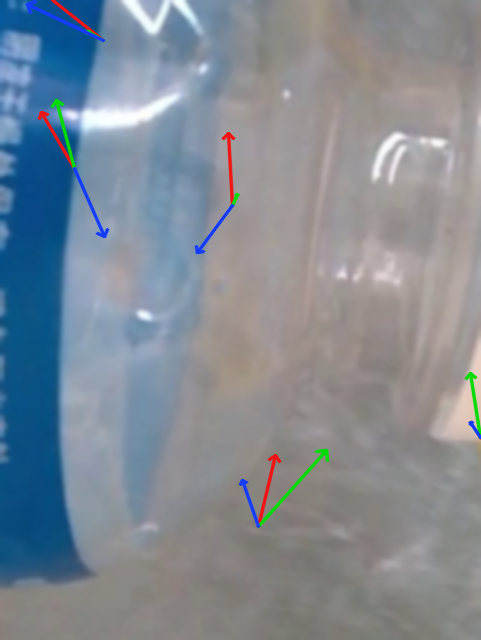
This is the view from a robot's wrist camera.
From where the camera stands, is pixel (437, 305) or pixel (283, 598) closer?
Pixel (437, 305)
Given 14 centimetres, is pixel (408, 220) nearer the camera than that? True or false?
True
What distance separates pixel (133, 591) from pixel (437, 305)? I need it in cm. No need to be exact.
19 centimetres
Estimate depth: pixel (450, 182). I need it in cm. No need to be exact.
6 centimetres
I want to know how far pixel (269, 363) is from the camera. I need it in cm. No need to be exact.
7 centimetres
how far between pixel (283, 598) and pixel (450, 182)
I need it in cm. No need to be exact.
17 centimetres
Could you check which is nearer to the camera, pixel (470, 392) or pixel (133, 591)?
Pixel (470, 392)
